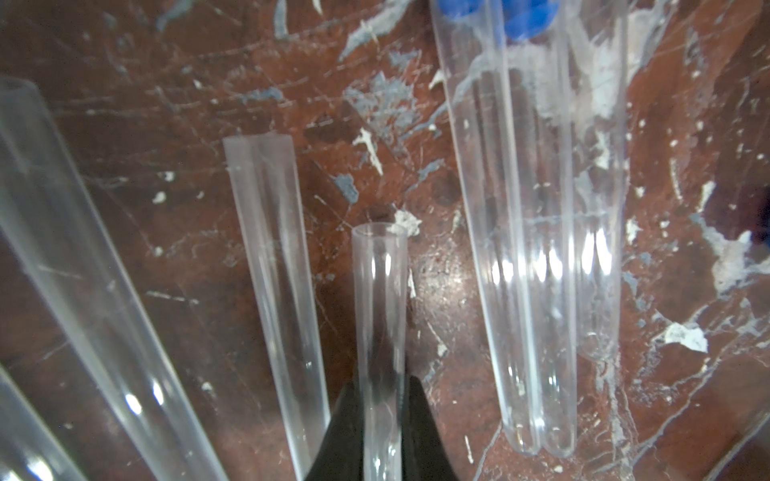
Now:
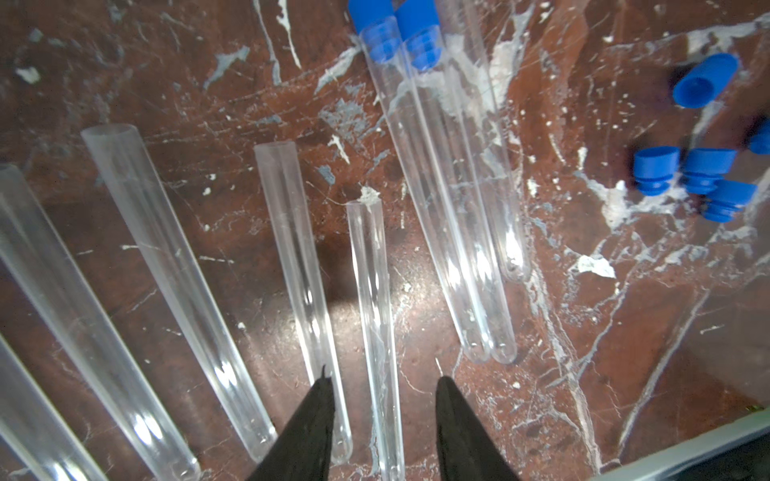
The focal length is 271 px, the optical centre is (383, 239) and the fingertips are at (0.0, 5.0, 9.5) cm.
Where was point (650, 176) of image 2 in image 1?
out of view
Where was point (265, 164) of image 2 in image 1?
[241, 167]
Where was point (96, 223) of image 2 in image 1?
out of view
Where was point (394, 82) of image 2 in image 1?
[467, 54]
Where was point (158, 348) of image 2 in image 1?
[84, 410]
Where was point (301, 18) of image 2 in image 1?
out of view
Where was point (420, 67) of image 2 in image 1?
[515, 33]
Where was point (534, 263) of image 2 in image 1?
[613, 329]
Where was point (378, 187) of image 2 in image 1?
[421, 212]
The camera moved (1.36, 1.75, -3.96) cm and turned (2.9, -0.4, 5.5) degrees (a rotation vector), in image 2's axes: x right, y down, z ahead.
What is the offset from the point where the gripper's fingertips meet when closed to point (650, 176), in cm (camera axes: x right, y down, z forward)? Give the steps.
In image 1: out of view, so can't triangulate
Depth: about 13.1 cm
Right of the camera: about 13.0 cm
Down from the camera: about -2.9 cm
Offset = (right, down, depth) - fingertips = (13.0, -2.9, 13.1) - (0.0, 5.0, 9.5) = (13.0, -7.9, 3.6) cm
If I closed now, would that point be between the fingertips? no
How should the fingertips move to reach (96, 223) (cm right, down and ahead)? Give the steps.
In image 1: out of view, so can't triangulate
Depth: about 10.8 cm
Right of the camera = (x - centre x) * depth / focal length = (96 - 383) * 10.8 / 271 = -11.4 cm
Down from the camera = (y - centre y) * depth / focal length = (223 - 239) * 10.8 / 271 = -0.6 cm
Offset = (right, down, depth) - fingertips = (-11.4, -0.6, 10.8) - (0.0, 5.0, 9.5) = (-11.4, -5.6, 1.3) cm
If I closed now, would that point be between the fingertips? no
